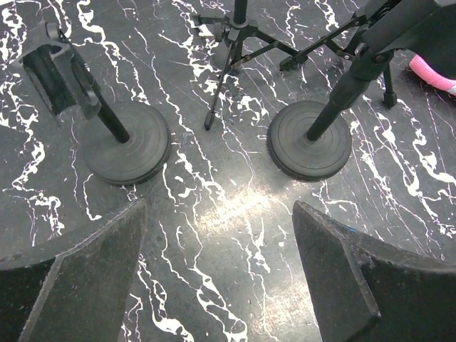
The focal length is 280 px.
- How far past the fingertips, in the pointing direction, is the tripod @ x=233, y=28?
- ~251 millimeters
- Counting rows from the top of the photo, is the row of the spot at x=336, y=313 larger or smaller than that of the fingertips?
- larger
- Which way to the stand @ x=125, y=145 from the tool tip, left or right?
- left
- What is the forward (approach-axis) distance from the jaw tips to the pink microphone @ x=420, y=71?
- ~273 millimeters
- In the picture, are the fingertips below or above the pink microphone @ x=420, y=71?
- below
